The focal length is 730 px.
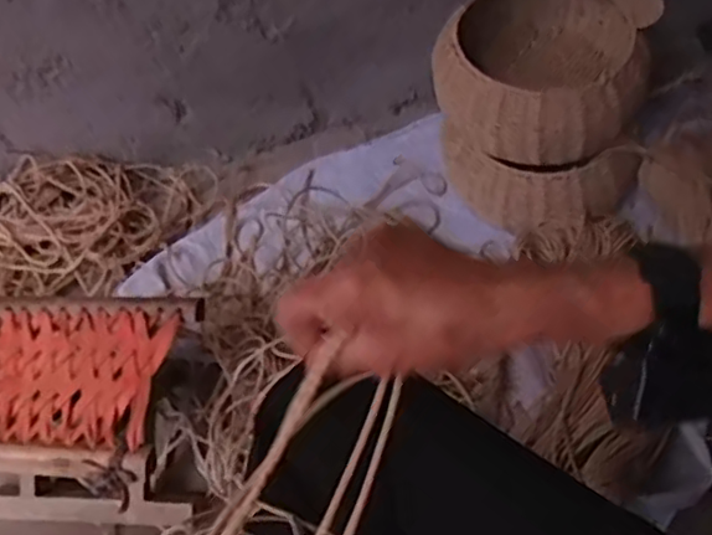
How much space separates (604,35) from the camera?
1200mm

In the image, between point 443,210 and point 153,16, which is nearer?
point 153,16

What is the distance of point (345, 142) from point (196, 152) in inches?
10.64

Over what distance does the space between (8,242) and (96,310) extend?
410mm

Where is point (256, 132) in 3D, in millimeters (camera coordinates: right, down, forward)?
(-178, -246, 1354)

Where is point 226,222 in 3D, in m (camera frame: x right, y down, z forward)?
(-0.216, -0.076, 1.272)

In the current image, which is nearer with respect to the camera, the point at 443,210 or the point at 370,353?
the point at 370,353

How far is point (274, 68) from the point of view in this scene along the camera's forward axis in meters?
1.255

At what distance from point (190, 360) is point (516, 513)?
69.3 cm

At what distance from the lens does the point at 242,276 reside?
115.2cm

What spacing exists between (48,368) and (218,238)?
40.0cm

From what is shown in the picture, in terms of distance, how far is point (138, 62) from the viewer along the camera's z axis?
3.870 ft

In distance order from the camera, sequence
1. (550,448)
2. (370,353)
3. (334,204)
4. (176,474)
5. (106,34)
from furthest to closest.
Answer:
(334,204) → (106,34) → (176,474) → (550,448) → (370,353)

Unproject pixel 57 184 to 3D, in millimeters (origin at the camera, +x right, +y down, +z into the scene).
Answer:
(-488, -138, 1269)

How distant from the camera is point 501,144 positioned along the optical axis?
1082 mm

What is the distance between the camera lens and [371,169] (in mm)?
1317

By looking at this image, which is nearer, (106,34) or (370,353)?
(370,353)

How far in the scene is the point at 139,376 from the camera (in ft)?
2.901

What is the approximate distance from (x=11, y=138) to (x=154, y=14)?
0.323 metres

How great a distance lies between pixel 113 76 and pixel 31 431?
58.5cm

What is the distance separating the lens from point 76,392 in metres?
0.884

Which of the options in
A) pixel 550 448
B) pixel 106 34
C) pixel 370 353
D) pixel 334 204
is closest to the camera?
pixel 370 353

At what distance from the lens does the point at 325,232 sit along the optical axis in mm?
1225
